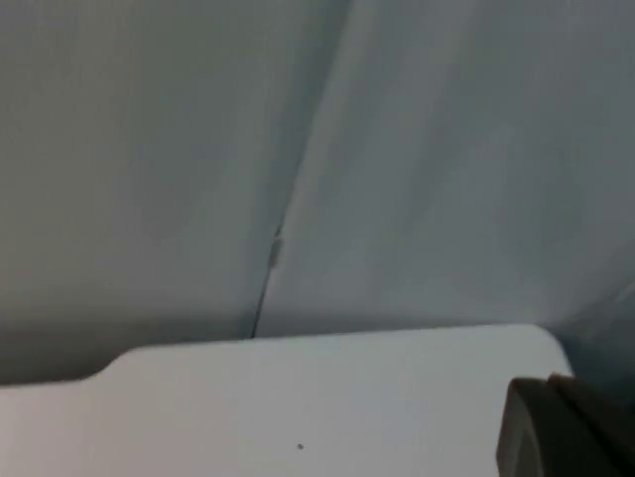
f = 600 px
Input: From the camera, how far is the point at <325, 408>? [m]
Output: Along the camera's viewing axis, the point at <325, 408> is 0.619 meters out.
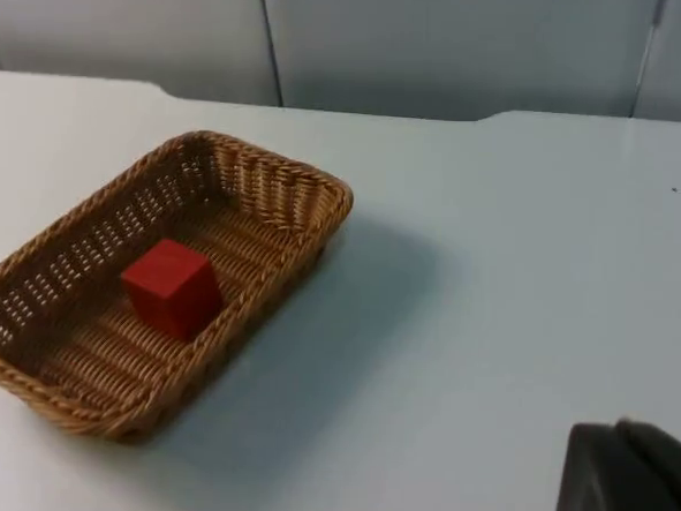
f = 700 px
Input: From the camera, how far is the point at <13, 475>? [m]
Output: Along the camera's viewing axis, the point at <13, 475> is 0.488 meters out.
